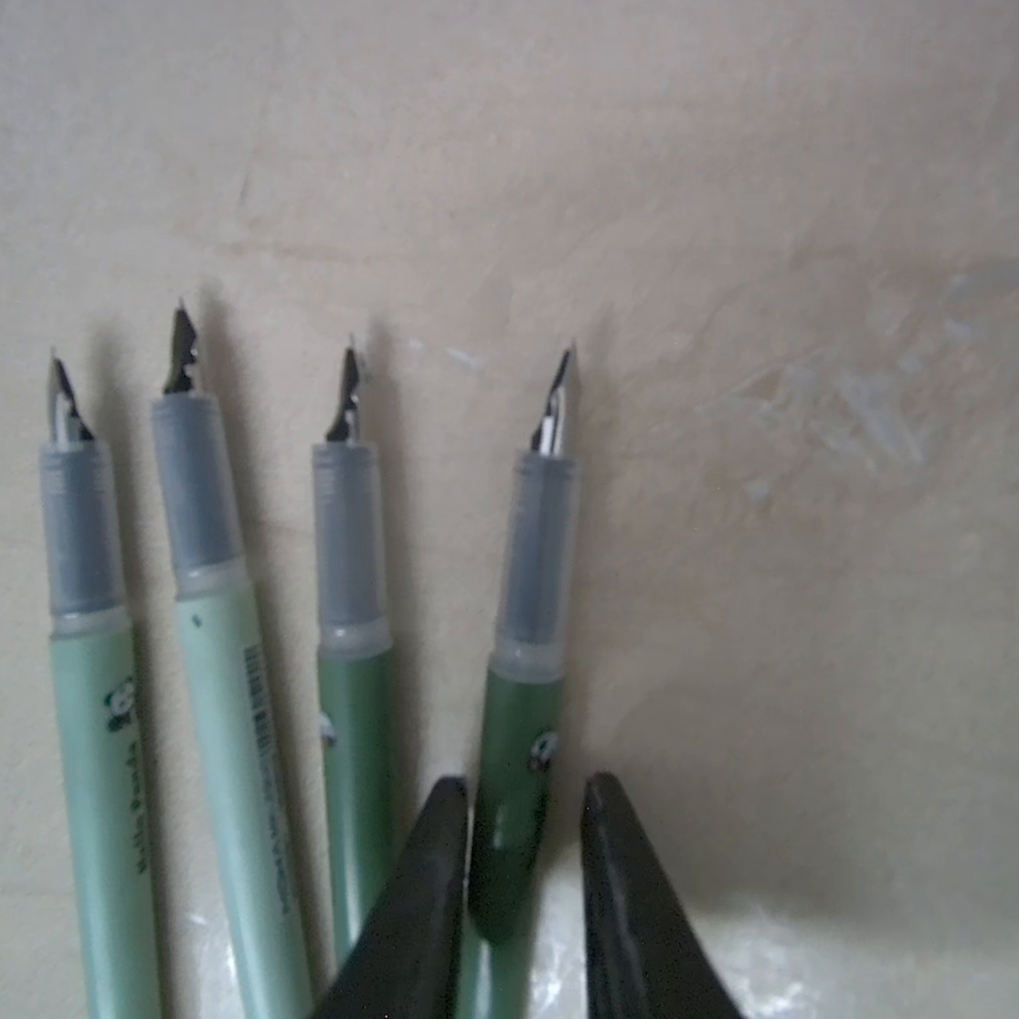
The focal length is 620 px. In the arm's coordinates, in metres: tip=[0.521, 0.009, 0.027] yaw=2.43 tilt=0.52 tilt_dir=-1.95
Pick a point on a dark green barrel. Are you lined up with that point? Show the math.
Dark green barrel: pixel (518, 716)
Going straight down, the gripper lands at: (519, 822)
Error right in the image ≈ 0.000 m
Error up in the image ≈ 0.015 m
Image right, in the arm's axes = (cos(yaw), sin(yaw)) = (cos(2.43), sin(2.43)) = (-0.757, 0.653)
Image up, in the arm's axes = (-sin(yaw), cos(yaw)) = (-0.653, -0.757)
Move = error right × image right + error up × image up = 0.000 × (-0.757, 0.653) + 0.015 × (-0.653, -0.757) = (-0.010, -0.011) m
Goal = tip + move = (0.521, 0.009) + (-0.010, -0.011) = (0.511, -0.002) m
Distance to move = √((-0.010)² + (-0.011)²) = 0.015 m
Lined up (within 0.02 m)? 0.015 < 0.02, so yes
